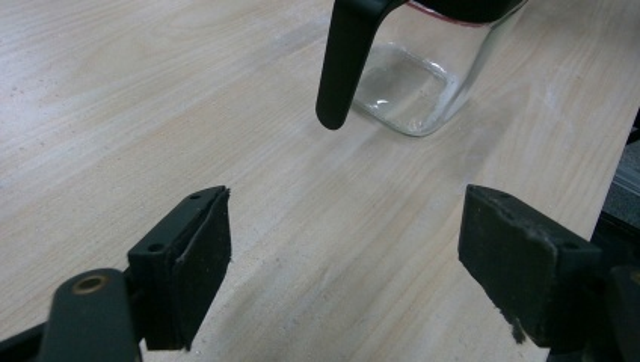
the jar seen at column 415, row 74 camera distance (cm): 20.6
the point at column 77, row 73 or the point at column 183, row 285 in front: point at column 183, row 285
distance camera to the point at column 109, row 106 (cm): 16.7
